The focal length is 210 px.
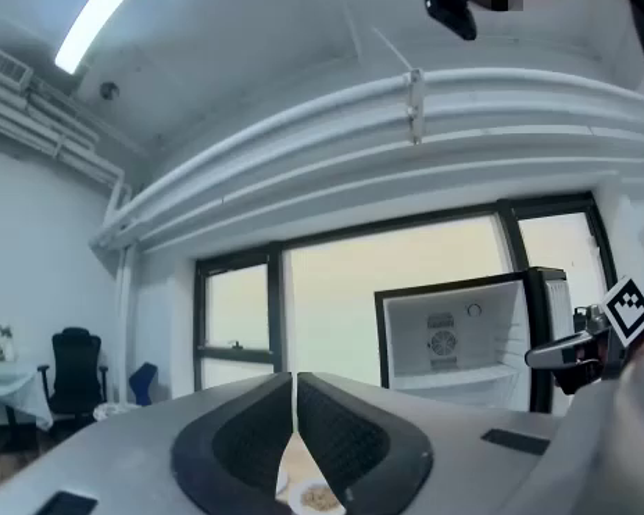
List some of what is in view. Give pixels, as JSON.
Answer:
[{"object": "grain plate", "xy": [317, 500]}]

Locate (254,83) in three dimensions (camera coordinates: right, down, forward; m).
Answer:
(-0.560, -1.623, 1.579)

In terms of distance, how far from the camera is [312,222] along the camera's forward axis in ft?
4.570

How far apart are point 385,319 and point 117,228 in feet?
7.227

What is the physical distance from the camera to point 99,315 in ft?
4.525

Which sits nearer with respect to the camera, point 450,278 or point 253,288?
point 450,278

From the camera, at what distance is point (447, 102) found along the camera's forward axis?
2.693 feet

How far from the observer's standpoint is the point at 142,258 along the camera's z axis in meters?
1.801

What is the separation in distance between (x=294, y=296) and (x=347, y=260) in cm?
47.4

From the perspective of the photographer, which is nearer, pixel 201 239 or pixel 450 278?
pixel 450 278

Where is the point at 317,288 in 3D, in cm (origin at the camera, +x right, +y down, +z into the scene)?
(-3.3, 22.2, 151.1)

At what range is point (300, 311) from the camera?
1501 millimetres

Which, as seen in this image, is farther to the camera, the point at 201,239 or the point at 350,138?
the point at 201,239

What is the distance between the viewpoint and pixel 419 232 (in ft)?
4.590

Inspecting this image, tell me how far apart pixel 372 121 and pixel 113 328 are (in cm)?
286.5

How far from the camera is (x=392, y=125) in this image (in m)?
0.931

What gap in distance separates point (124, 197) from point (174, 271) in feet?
3.824

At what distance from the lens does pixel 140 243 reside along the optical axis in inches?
69.12
